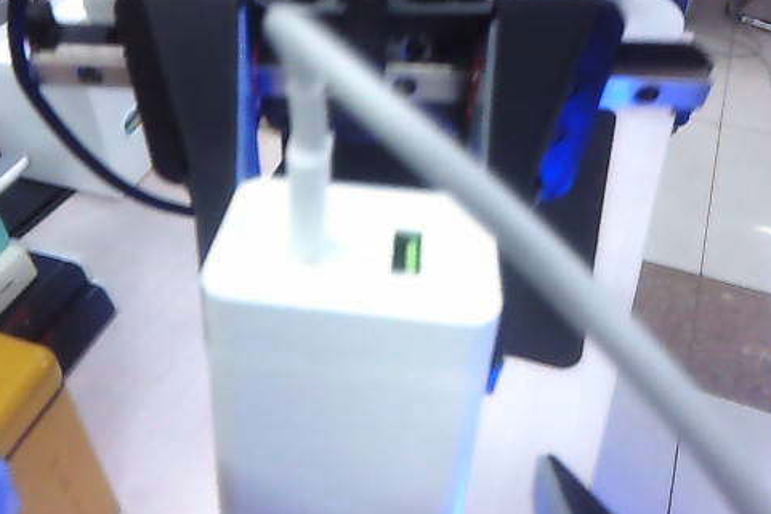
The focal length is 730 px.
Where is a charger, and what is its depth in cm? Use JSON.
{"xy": [351, 381], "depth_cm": 10.0}
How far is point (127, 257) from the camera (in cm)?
56.1
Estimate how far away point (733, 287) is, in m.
1.442
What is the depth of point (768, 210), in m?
1.616
